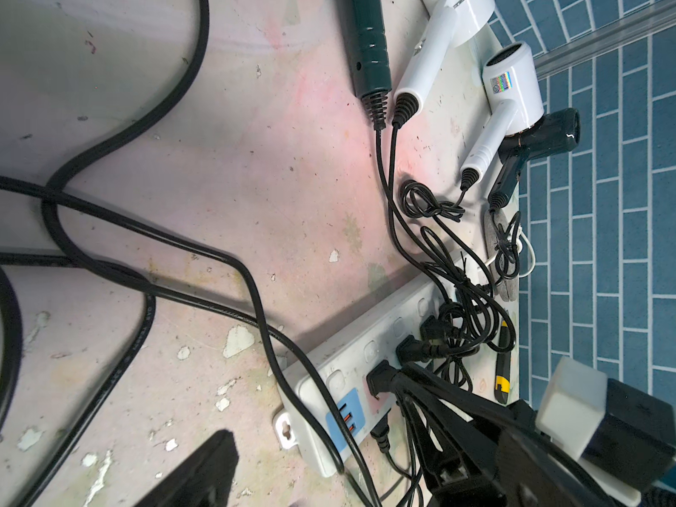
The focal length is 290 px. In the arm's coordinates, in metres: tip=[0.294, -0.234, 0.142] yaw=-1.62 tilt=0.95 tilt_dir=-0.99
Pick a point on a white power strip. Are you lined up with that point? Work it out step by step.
White power strip: at (365, 343)
Spot straight below the gripper: (218, 360)
Error right in the picture ≈ 0.100 m
Error up in the picture ≈ -0.002 m
Picture right, in the arm's axes = (cos(yaw), sin(yaw)) = (cos(-1.62), sin(-1.62)) = (-0.049, -0.999)
Picture up, in the arm's axes = (-sin(yaw), cos(yaw)) = (0.999, -0.049)
Move = error right · picture right + error up · picture up = 0.100 · (-0.049, -0.999) + (-0.002) · (0.999, -0.049) = (-0.007, -0.100) m
Goal = tip + move = (0.294, -0.234) + (-0.007, -0.100) = (0.287, -0.334) m
Length of the move = √((-0.007)² + (-0.100)²) = 0.100 m
Lined up (within 0.02 m)? 0.100 ≥ 0.02, so no
